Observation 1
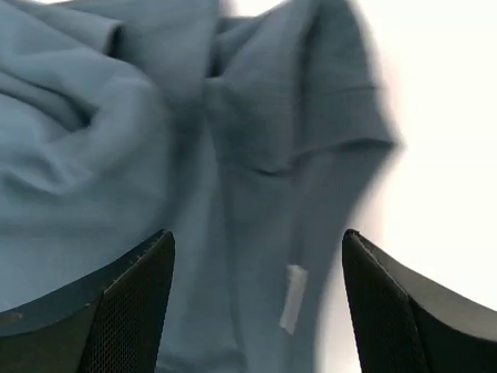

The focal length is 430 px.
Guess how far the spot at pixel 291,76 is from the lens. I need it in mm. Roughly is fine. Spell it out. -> one hundred eighty-eight millimetres
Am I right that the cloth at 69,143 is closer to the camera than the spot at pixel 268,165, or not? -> yes
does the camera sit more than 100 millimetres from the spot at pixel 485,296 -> yes
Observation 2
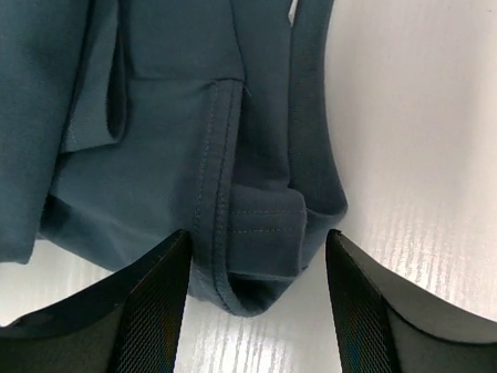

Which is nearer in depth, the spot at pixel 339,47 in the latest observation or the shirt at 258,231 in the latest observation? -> the shirt at 258,231 in the latest observation
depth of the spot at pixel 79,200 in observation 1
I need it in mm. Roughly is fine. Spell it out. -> one hundred sixty-five millimetres
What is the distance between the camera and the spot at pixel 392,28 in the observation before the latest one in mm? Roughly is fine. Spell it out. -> two hundred seven millimetres
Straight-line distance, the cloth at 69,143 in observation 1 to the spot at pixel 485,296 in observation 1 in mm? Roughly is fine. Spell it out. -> one hundred eighty-two millimetres
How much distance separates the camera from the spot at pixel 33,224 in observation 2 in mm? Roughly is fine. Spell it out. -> one hundred sixty-eight millimetres
